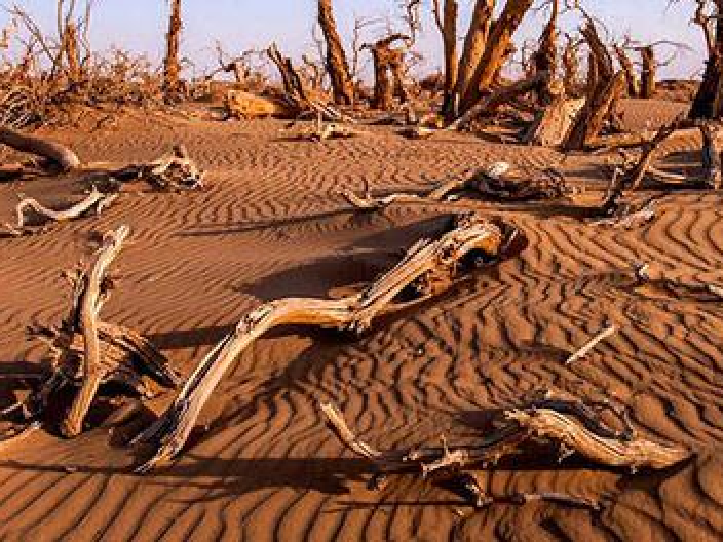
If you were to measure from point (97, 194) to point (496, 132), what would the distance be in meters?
7.14

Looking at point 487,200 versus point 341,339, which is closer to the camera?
point 341,339

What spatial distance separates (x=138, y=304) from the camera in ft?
21.2

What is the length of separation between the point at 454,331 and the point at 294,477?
1677 millimetres

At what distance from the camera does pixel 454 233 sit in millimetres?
5766

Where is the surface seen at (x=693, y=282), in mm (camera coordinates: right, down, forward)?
(2042, 69, 5500)

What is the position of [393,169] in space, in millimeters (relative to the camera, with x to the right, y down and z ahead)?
(389, -1238, 10925)

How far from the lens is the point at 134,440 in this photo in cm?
424

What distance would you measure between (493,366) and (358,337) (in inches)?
37.6

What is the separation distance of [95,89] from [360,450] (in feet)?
39.8

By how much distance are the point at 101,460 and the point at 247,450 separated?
684mm

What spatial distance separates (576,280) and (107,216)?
5.31 m

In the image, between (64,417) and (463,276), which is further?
(463,276)

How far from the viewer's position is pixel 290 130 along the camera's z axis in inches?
579

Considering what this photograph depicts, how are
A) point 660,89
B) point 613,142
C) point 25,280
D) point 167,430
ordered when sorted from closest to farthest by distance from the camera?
point 167,430, point 25,280, point 613,142, point 660,89

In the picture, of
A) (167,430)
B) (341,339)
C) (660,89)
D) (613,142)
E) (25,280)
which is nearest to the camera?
(167,430)

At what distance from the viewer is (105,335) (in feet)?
15.8

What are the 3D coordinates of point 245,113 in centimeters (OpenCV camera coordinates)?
(-213, -289, 1656)

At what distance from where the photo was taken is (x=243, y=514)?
3.58 metres

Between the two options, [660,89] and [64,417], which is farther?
[660,89]

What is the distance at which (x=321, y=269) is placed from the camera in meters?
6.57

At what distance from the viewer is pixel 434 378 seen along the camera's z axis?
15.2 ft

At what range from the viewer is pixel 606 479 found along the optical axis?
339 cm
